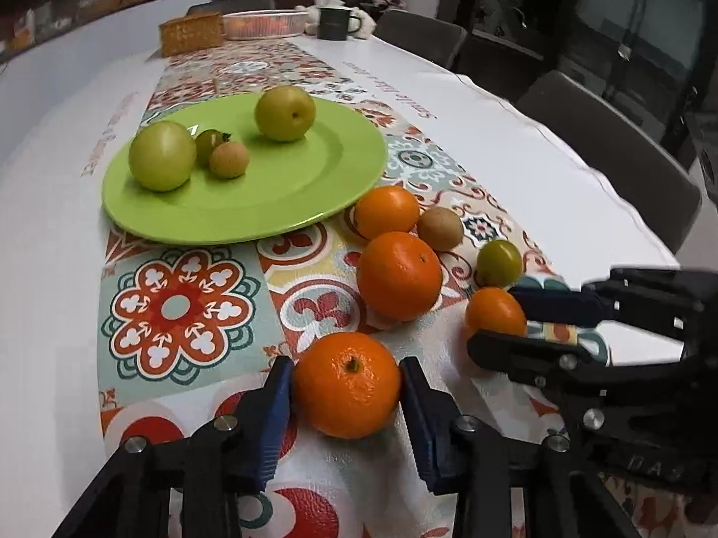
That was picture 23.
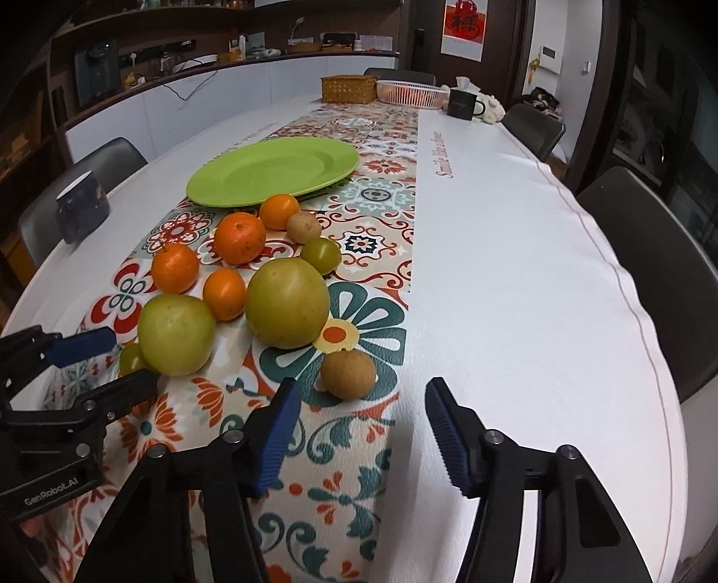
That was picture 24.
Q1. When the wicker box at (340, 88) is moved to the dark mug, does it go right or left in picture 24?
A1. right

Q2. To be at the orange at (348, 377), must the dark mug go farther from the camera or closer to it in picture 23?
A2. closer

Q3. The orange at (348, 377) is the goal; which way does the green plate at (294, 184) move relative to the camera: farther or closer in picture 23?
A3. closer

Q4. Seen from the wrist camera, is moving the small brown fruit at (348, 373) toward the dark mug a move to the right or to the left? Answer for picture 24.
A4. right

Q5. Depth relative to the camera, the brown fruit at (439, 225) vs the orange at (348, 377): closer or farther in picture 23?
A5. farther

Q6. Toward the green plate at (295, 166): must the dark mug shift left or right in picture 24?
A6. left

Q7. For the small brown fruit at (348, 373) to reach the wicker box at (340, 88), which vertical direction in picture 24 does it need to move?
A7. up

